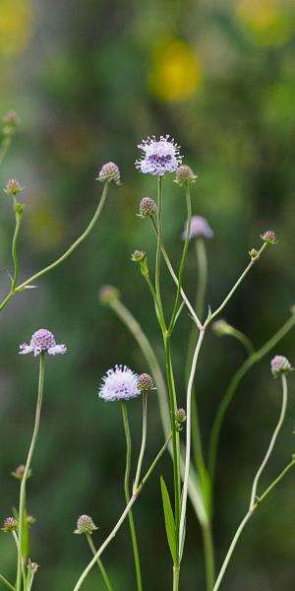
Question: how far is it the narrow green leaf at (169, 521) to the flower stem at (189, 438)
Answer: 4.2 centimetres

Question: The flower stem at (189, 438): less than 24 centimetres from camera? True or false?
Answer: false

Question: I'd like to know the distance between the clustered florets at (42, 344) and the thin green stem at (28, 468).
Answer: 7.4 centimetres

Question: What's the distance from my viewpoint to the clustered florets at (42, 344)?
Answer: 63.3 centimetres

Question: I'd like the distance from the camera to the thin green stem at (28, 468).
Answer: 58.5 centimetres

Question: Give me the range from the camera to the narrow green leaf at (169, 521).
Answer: 59.0 centimetres

